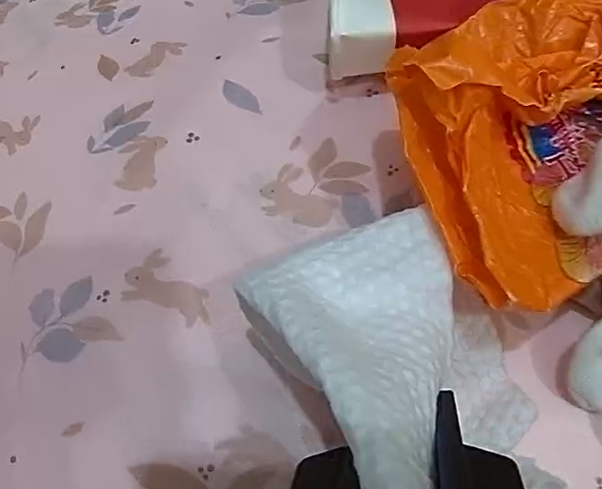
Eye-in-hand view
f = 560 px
**Question:** distance the spot at pixel (113, 160) and the spot at pixel (43, 148)
A: 3.4 cm
B: 1.8 cm
**Answer:** A

**Question:** So which is further, the spot at pixel (246, 222) or the spot at pixel (43, 148)?
A: the spot at pixel (246, 222)
B: the spot at pixel (43, 148)
**Answer:** B

**Question:** How far is the spot at pixel (246, 222) to the spot at pixel (586, 53)?
A: 20.5 cm
B: 11.9 cm
**Answer:** B

**Question:** Depth reading at the spot at pixel (586, 53)?
A: 30.9 cm
B: 7.7 cm
C: 15.4 cm
**Answer:** C

**Question:** How far away from the viewer does the spot at pixel (525, 124) sit?
A: 25.3 cm
B: 8.1 cm
C: 14.3 cm
**Answer:** C

**Question:** between the spot at pixel (113, 160) and the spot at pixel (545, 68) which is further from camera
A: the spot at pixel (113, 160)
B: the spot at pixel (545, 68)
**Answer:** A

**Question:** distance camera the spot at pixel (386, 47)
A: 34.1 cm
B: 17.3 cm
**Answer:** B

